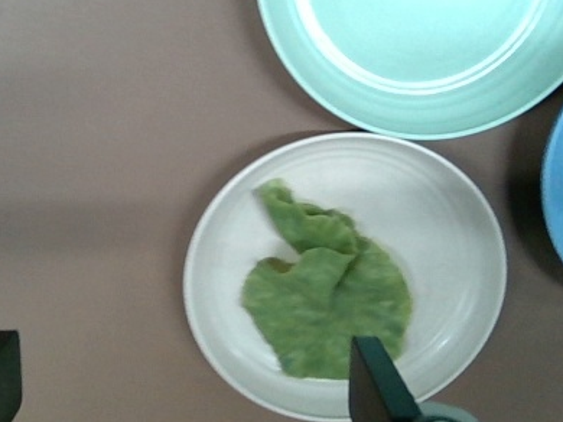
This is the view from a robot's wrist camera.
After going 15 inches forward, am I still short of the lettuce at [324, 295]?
No.
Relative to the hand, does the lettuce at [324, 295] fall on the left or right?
right
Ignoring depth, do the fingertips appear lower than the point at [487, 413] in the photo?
No.
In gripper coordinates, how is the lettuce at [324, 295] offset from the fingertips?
2.9 inches to the right, then 1.8 inches down, then 7.3 inches forward.
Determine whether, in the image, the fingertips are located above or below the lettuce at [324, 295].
Below.
